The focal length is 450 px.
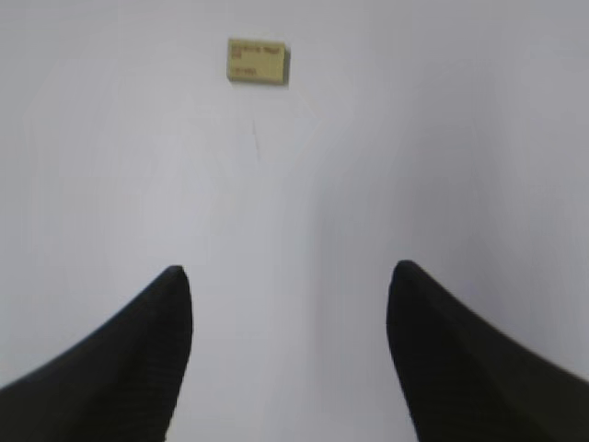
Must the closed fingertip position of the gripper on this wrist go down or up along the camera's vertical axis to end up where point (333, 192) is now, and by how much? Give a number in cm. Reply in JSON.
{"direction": "up", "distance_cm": 3.2}

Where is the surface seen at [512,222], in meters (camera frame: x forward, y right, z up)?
(0.261, 0.124, -0.011)

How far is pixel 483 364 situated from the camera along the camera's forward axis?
7.4 centimetres

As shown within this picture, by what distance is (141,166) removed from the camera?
0.849ft

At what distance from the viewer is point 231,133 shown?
25.8cm

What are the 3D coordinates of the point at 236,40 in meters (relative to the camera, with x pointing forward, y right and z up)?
(0.247, -0.032, 0.089)

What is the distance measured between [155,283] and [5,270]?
0.673ft

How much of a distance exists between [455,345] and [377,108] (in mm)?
196

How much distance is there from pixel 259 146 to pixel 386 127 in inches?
2.92

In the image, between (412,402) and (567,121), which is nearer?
(412,402)

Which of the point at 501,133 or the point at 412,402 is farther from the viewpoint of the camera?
the point at 501,133

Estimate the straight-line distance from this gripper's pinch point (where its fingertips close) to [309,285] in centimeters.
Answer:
14.3

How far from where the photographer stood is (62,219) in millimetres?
259

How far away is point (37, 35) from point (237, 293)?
7.23 inches

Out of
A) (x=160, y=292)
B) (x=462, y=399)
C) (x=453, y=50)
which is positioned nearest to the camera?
(x=462, y=399)

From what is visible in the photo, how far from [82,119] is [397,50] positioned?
0.598ft

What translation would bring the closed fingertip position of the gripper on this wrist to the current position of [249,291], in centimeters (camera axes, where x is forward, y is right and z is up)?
(14.1, -2.6, -2.5)

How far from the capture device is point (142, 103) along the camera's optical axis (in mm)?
257

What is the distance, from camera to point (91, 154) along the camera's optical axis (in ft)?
0.847

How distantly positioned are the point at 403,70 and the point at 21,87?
0.216 meters

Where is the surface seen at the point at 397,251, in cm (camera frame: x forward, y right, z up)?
(26.1, 5.8, -2.8)

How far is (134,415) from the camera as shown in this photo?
0.081 meters

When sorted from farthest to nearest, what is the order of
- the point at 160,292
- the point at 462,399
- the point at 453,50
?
the point at 453,50 → the point at 160,292 → the point at 462,399

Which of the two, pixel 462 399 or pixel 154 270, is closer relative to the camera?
pixel 462 399

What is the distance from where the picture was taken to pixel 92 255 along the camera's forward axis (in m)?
0.260

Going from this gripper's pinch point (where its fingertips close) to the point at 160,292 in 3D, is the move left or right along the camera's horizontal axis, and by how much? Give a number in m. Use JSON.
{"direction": "left", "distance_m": 0.029}

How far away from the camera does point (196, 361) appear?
0.864 ft
